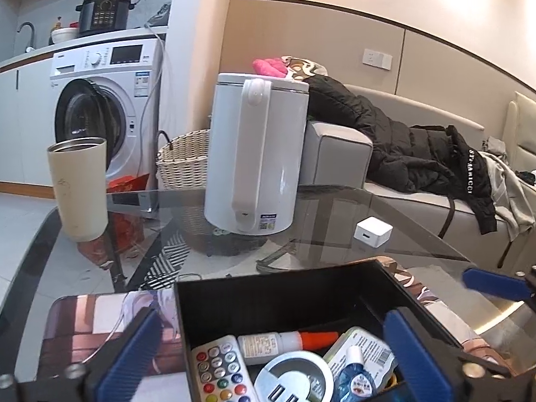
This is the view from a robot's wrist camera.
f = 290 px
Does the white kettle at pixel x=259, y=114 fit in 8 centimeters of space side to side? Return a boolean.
false
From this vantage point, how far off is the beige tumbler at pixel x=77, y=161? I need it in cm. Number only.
27.7
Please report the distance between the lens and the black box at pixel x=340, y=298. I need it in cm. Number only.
25.5
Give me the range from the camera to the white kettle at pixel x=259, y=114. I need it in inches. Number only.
11.5
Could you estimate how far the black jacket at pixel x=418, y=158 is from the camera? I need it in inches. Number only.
40.4
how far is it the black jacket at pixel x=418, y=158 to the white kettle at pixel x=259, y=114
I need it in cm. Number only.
95.4
